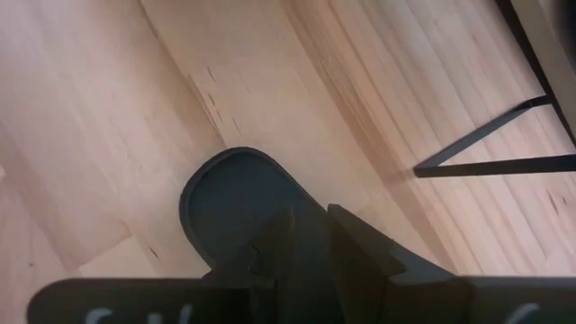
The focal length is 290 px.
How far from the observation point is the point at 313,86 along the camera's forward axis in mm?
275

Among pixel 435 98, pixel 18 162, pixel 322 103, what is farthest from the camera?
pixel 435 98

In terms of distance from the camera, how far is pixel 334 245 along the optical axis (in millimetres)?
98

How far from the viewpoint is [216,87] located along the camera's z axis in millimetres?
247

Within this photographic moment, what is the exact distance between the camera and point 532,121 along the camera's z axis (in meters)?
0.36

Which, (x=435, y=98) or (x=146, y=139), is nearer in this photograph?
(x=146, y=139)

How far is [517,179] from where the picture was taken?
33.7cm

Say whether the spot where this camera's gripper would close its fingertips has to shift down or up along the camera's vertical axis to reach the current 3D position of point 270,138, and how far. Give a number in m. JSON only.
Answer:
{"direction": "up", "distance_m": 0.040}

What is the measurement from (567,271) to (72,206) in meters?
0.51

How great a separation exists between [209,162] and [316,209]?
0.305ft

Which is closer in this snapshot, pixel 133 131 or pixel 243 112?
pixel 133 131

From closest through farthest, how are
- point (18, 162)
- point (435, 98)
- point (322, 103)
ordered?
point (18, 162) → point (322, 103) → point (435, 98)

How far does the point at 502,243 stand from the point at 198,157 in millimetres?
334

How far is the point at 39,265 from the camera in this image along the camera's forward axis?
0.20m

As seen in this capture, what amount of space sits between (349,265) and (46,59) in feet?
0.84

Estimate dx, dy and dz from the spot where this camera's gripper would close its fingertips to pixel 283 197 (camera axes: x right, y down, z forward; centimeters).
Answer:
(-1.3, 0.9, 12.4)

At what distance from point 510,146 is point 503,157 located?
0.02m

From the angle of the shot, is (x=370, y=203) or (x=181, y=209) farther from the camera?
(x=370, y=203)

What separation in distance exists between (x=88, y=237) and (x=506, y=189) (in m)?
0.41

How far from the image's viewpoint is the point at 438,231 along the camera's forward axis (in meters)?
0.30

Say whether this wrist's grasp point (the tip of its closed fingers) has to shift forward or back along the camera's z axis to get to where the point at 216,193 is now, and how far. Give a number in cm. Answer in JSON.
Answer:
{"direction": "forward", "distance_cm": 10.9}

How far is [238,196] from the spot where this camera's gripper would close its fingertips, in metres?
0.12

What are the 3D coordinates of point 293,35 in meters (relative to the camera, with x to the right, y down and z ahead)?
(0.008, -0.121, 0.276)

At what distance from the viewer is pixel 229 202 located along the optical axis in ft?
0.72

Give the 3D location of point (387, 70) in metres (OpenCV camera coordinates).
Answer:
(0.106, -0.096, 0.303)

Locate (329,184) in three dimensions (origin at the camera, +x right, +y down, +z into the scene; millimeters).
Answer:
(40, 19, 267)

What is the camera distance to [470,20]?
348 mm
